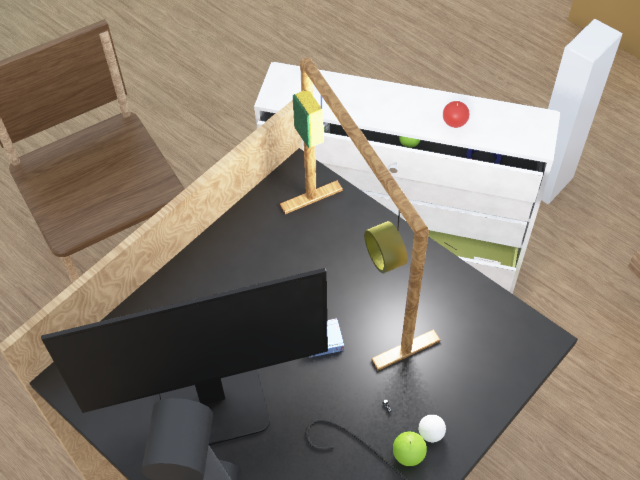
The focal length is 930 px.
**In this picture, how far from the camera is the ball near (x=432, y=428) in m?**
1.93 m

**the depth at the sponge near (x=308, y=118) in m?**
1.96 m

**how far away is the spot at pixel (x=220, y=426) from the camera in this shot
Report lengths in m.**
1.99 m

**What depth does the camera see the spot at pixel (x=493, y=245) at in m?**
3.09 m

**Which of the spot at pixel (x=125, y=112) or the spot at pixel (x=194, y=211) is the shorter distance from the camera?**
the spot at pixel (x=194, y=211)

